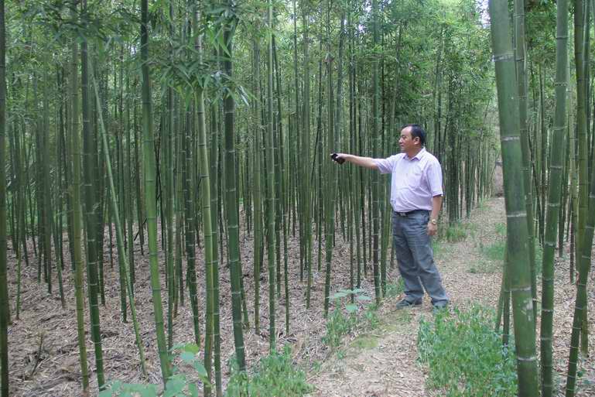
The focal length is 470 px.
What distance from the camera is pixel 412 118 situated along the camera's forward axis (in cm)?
601

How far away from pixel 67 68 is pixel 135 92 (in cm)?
63

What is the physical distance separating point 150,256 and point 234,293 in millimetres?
640

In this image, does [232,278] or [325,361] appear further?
[325,361]

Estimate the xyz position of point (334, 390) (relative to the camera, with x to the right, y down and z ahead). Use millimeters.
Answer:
(197, 1020, 2473)

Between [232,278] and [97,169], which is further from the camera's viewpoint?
[97,169]

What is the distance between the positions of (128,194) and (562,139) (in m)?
5.11

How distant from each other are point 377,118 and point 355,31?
101 cm

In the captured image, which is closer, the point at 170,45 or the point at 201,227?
the point at 170,45

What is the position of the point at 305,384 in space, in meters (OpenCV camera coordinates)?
(0.04, 1.00, 2.50)

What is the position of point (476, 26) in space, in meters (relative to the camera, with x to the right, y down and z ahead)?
(2.74, -2.64, 7.14)

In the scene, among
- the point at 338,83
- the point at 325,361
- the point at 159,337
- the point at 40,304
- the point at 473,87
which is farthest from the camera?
the point at 473,87

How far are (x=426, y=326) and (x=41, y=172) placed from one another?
196 inches

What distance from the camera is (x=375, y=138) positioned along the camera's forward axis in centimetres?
421

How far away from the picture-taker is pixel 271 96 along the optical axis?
124 inches

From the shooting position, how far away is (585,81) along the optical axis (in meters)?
1.92

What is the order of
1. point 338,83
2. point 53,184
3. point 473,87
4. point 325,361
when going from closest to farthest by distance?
point 325,361 → point 338,83 → point 53,184 → point 473,87

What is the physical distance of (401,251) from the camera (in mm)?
3520

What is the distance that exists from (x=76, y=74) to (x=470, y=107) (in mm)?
7718

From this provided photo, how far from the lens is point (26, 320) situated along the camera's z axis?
173 inches

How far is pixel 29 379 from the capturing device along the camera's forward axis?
322cm

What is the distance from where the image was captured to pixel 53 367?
343cm

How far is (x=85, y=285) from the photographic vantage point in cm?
532
